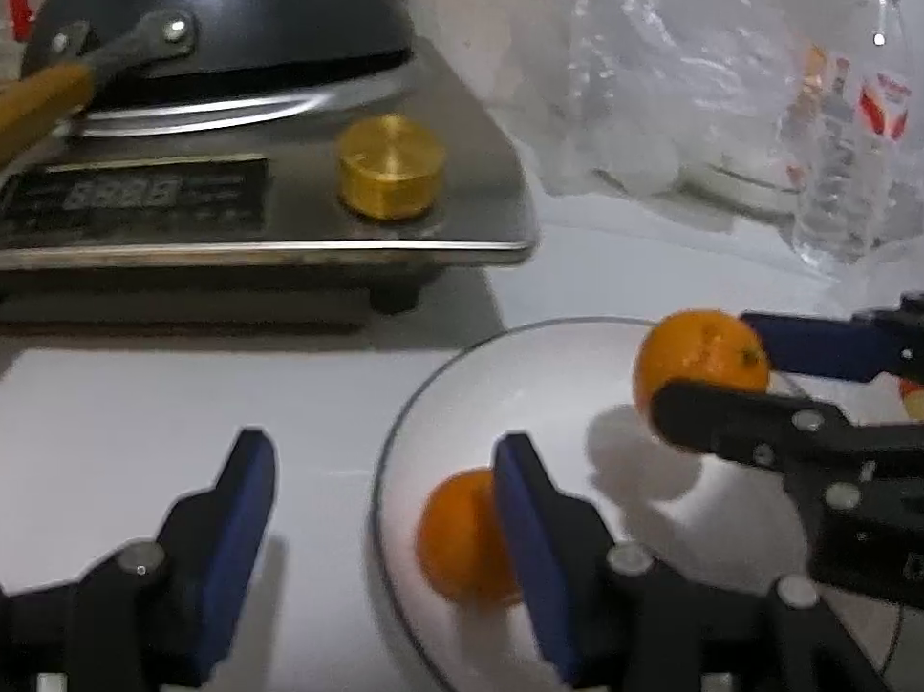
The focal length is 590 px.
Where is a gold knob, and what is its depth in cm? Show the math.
Pixel: (393, 162)
Endpoints: (336, 168), (444, 168)
Span in the image = 444 - 336 = 108 px
Physical span ≈ 3.7 cm
Distance from the camera = focal length × physical span / span in the image = 590 × 3.7 / 108 = 20.2 cm
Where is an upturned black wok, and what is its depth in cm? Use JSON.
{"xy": [231, 0], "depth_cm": 29.0}
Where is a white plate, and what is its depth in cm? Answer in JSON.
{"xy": [481, 411], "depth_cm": 19.6}
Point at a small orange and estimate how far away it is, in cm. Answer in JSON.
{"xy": [462, 539], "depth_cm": 13.1}
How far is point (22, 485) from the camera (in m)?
0.179
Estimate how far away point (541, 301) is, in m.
0.290
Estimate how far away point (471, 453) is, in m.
0.186
